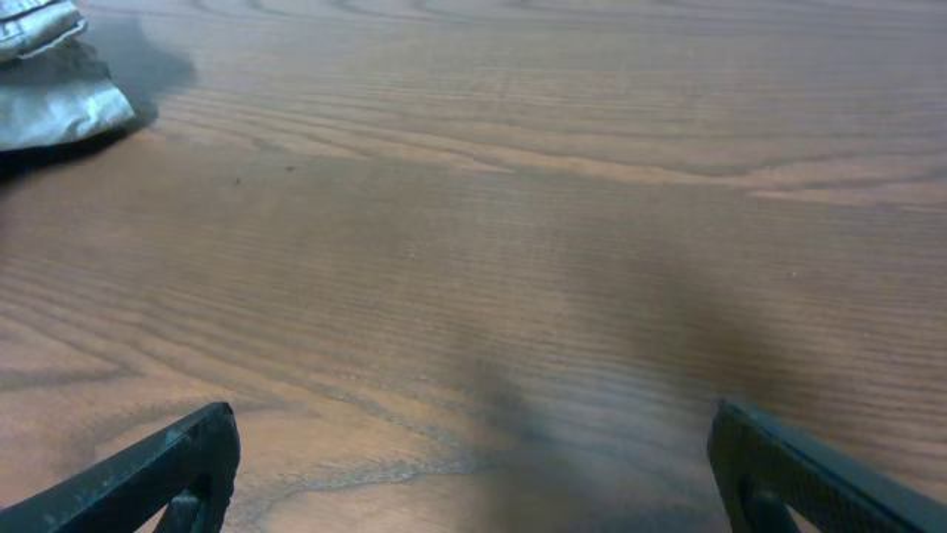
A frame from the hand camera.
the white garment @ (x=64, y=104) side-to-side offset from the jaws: Left by 30.5 cm
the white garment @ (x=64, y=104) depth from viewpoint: 35.6 cm
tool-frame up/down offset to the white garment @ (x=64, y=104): Up by 3.2 cm
